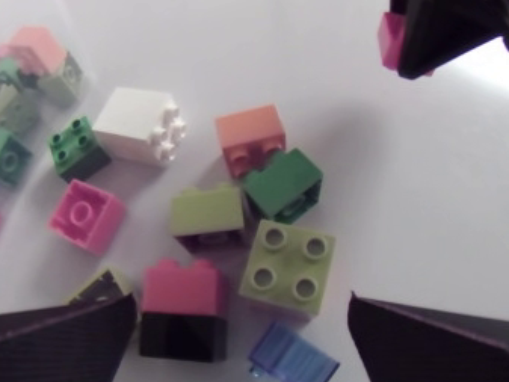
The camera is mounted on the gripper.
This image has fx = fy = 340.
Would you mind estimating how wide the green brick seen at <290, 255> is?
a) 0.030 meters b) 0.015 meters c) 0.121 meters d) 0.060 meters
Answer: a) 0.030 meters
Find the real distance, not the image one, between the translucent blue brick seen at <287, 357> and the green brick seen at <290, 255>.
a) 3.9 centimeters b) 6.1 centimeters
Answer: a) 3.9 centimeters
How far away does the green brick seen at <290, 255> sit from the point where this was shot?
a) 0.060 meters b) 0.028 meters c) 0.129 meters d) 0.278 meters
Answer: c) 0.129 meters
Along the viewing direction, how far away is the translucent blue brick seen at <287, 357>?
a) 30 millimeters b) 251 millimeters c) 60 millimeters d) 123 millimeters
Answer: d) 123 millimeters
